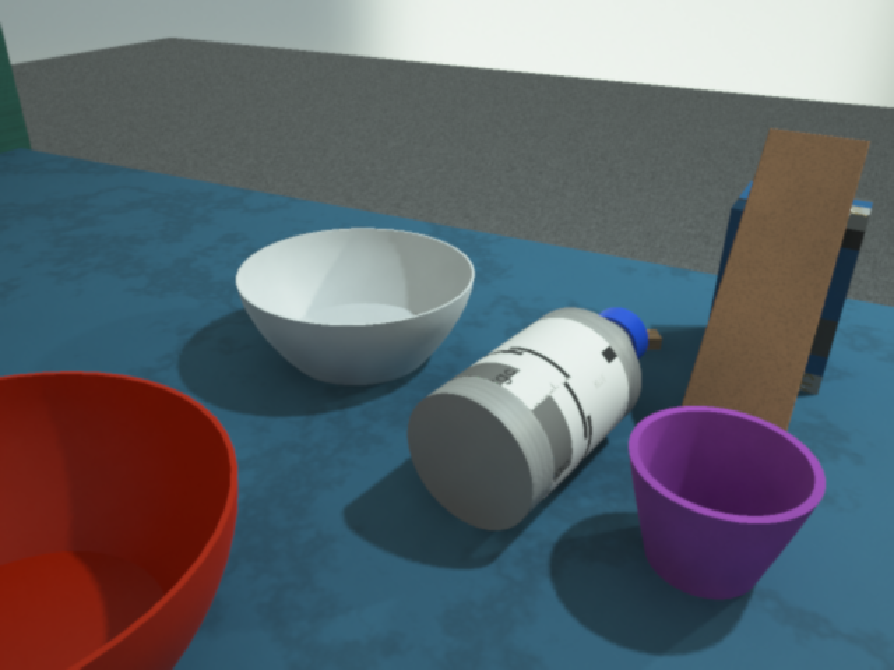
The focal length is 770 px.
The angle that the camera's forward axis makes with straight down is 61 degrees.
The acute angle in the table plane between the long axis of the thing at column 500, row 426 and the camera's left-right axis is 53 degrees.
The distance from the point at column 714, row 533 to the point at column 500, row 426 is 0.079 meters.
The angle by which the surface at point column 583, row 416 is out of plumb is 23 degrees.
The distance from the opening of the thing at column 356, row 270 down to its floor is 0.041 meters.
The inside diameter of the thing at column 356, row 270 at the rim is 0.123 meters.
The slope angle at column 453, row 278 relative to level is 69 degrees.
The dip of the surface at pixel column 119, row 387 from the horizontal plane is 85 degrees.
